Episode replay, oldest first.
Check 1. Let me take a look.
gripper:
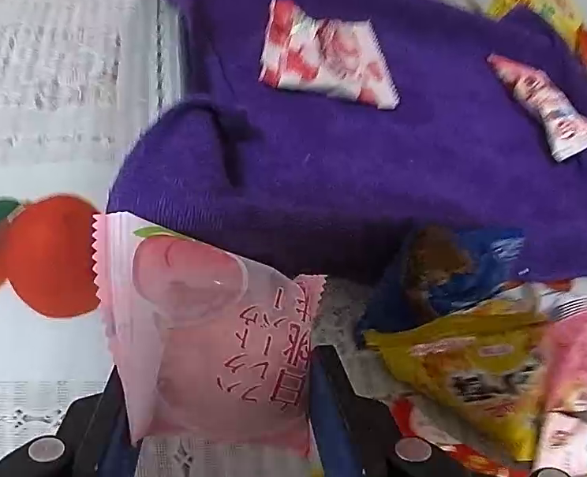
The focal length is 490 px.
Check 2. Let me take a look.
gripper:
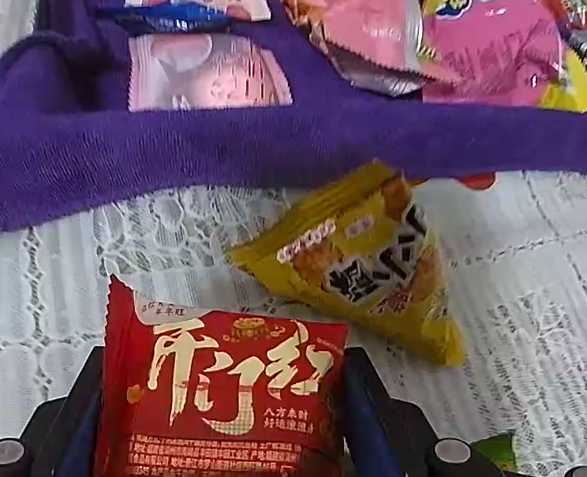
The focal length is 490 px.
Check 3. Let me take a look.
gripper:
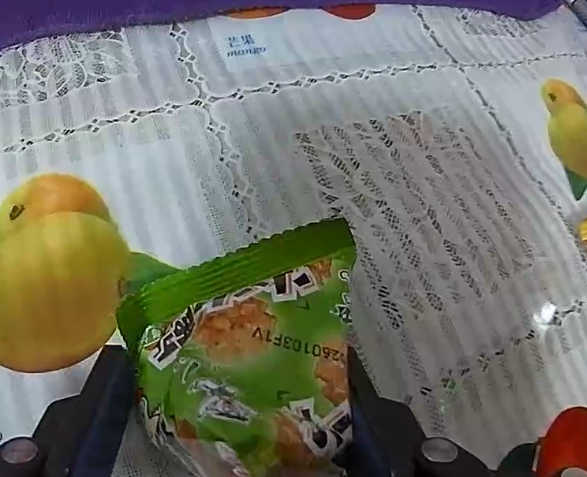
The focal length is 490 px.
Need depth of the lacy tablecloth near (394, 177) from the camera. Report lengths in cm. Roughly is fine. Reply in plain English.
Depth: 17 cm.

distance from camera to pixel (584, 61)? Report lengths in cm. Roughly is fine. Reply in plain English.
25 cm from the camera.

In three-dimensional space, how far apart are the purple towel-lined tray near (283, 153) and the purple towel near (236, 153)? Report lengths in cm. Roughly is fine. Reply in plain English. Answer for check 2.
Approximately 2 cm.

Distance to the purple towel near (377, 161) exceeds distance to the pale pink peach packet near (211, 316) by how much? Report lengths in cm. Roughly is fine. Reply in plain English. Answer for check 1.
Around 13 cm deeper.

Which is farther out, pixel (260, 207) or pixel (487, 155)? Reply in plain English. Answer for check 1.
Pixel (487, 155), it's more distant.

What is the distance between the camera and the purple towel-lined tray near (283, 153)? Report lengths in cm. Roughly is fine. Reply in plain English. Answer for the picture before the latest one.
18 cm from the camera.

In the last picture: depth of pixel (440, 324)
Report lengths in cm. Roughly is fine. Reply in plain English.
The camera is 15 cm from pixel (440, 324).

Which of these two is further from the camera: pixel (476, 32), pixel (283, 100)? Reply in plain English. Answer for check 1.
Pixel (476, 32), I'd say.

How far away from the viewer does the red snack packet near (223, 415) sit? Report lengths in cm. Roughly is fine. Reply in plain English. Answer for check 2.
Depth: 9 cm.

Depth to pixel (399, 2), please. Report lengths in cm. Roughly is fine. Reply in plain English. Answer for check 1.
About 32 cm from the camera.

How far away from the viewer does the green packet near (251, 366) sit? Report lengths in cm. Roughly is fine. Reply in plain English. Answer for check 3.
Roughly 9 cm.

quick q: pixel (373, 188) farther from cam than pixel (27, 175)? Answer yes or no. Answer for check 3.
yes

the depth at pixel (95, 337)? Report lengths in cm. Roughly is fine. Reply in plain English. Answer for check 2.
It's 15 cm away.

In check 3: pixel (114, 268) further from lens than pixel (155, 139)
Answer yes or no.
no

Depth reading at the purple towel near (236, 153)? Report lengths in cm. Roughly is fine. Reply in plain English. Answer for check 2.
Looks like 18 cm.

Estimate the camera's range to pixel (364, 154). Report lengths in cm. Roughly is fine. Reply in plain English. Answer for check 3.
About 17 cm.

